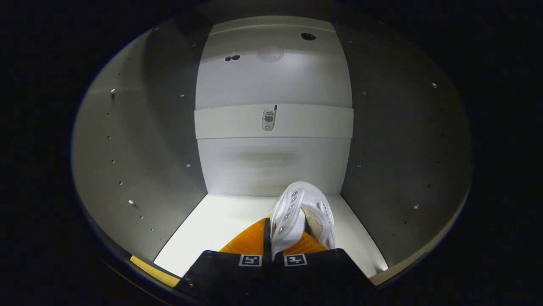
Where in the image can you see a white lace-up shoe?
(301, 213)

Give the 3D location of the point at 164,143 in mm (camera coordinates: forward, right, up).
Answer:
(173, -181, 29)

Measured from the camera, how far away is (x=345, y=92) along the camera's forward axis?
9.02 inches

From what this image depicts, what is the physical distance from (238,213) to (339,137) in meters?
0.27

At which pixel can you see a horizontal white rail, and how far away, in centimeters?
(274, 121), 25.4 centimeters

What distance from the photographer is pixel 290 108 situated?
0.24m

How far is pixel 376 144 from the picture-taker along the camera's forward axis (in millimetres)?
182

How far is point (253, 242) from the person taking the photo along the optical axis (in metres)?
0.09

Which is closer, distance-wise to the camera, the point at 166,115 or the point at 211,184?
the point at 166,115

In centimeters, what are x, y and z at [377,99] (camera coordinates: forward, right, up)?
(15.8, 16.3, 10.8)

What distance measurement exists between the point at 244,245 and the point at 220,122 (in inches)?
9.89

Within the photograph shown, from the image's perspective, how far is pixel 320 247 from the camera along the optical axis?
75 mm

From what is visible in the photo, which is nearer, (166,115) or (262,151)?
(166,115)

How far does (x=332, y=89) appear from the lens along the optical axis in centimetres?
22.9

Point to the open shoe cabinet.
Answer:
[140,169]

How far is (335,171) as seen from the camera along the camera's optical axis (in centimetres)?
28.6

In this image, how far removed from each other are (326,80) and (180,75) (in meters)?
0.29

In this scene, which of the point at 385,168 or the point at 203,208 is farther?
the point at 203,208

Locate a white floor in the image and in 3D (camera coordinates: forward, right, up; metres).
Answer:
[220,229], at (0.196, -0.094, -0.139)

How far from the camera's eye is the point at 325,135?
0.26m

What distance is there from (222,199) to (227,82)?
0.29 m
